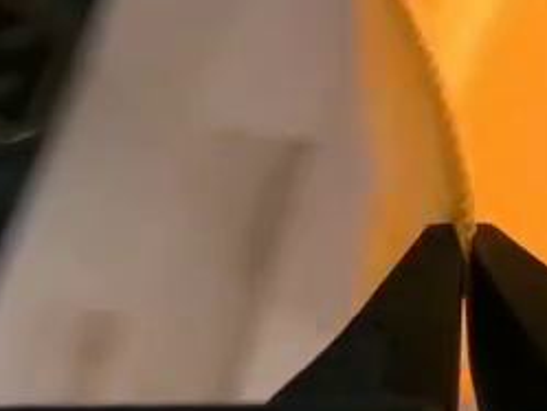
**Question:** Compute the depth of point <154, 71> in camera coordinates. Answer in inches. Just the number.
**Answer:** 10.1

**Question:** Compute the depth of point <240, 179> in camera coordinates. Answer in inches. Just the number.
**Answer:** 9.4

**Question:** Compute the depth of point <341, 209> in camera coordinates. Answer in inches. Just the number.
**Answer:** 8.8

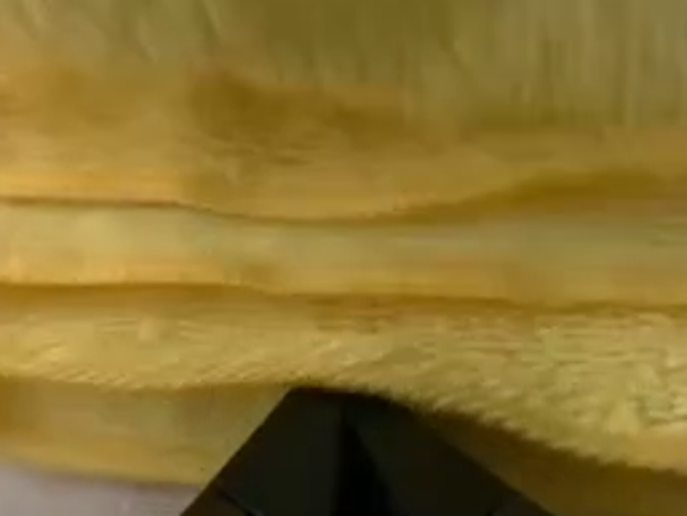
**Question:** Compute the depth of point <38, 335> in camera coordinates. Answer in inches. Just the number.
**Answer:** 3.9

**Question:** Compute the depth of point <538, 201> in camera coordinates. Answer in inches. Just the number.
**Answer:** 3.9

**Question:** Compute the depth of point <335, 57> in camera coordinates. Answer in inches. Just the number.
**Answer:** 3.5

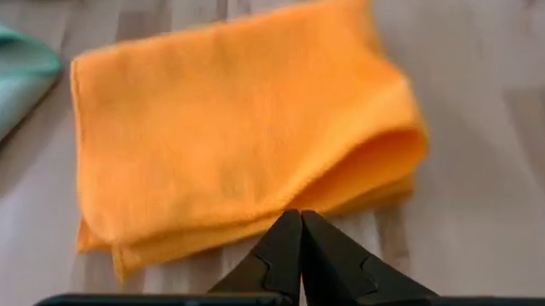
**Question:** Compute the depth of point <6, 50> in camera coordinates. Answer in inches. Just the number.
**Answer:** 10.5

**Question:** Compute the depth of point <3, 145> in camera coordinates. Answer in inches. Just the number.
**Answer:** 9.4

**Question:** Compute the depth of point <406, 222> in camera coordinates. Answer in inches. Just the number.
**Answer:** 7.8

